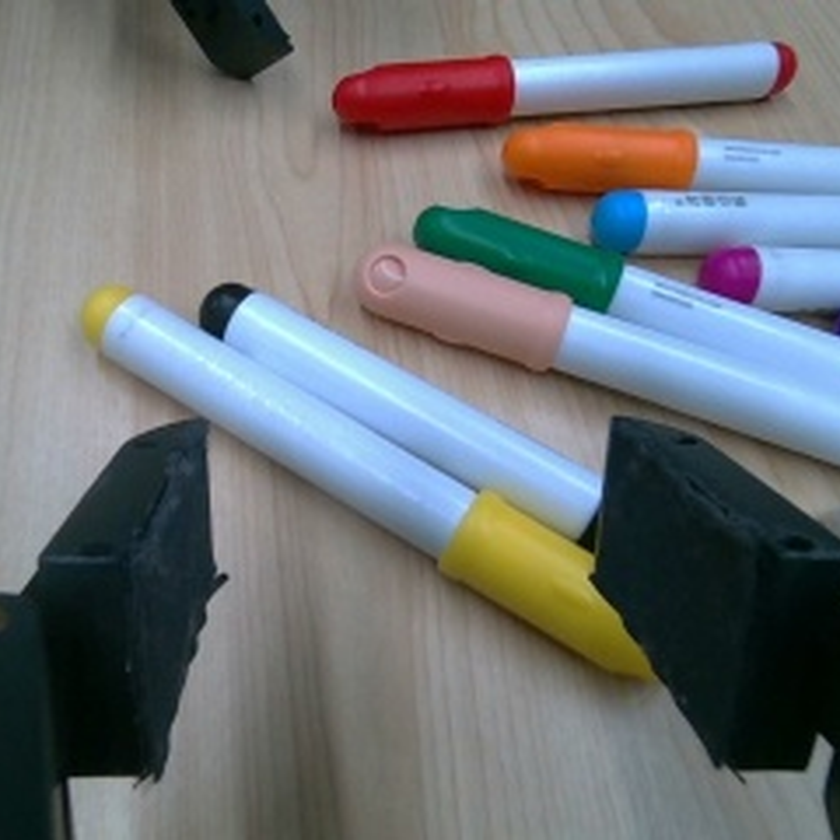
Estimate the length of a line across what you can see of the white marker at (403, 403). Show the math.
Physical size ≈ 1.3 cm
Edge pixels: (385, 436), (417, 378)
Apparent size = √((417 - 385)² + (436 - 378)²) = 66 px
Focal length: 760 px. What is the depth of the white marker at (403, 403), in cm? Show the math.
Distance = focal length · physical size / apparent size = 760 · 1.3 / 66 = 15.0 cm
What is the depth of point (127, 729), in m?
0.070
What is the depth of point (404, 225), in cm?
19.1
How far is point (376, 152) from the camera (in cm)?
20.4
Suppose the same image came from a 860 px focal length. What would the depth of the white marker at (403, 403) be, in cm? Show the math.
Distance = focal length · physical size / apparent size = 860 · 1.3 / 66 = 16.9 cm
